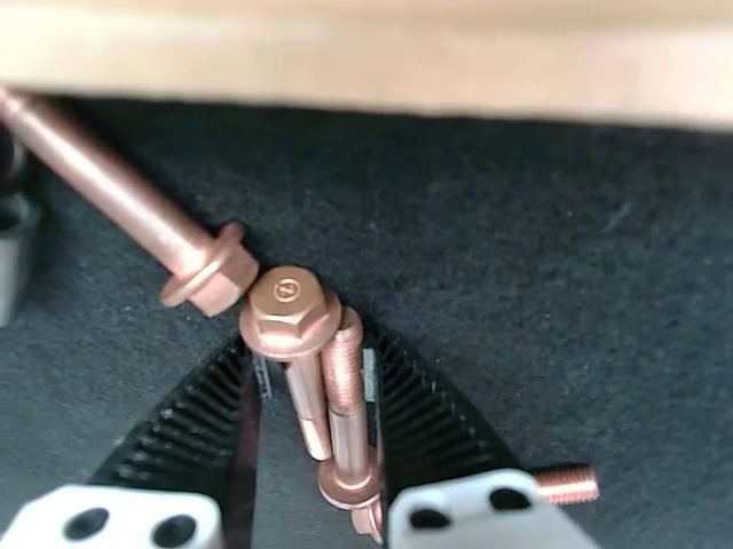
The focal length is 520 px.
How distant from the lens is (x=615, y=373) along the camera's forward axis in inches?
4.84

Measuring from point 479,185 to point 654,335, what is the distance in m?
0.053

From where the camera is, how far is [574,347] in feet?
0.395

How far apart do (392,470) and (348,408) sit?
4.0 centimetres

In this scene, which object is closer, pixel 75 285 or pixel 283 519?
pixel 75 285

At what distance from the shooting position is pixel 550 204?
3.85 inches

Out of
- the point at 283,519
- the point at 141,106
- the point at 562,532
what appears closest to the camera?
the point at 562,532

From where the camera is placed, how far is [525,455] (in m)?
0.155

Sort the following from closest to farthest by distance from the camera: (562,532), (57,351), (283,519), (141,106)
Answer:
(562,532)
(141,106)
(57,351)
(283,519)

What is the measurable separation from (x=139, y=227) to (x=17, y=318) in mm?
76

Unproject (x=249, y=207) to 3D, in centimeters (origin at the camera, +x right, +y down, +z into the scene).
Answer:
(-2.3, -1.3, 11.1)

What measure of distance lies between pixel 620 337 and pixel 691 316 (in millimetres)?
14

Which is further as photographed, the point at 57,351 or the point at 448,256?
the point at 57,351

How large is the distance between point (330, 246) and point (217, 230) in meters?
0.026

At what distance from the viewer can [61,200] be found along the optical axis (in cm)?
11.1

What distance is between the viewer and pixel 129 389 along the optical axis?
0.544 feet

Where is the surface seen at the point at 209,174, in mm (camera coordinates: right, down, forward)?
(-31, -19, 108)

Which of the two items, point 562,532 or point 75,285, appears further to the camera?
point 75,285

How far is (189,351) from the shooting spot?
14.1 centimetres

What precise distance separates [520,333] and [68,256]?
108 mm

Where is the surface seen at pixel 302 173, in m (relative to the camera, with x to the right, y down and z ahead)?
(-0.011, -0.019, 0.104)

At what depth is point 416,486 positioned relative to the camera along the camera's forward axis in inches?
3.23

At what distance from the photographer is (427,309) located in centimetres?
12.2
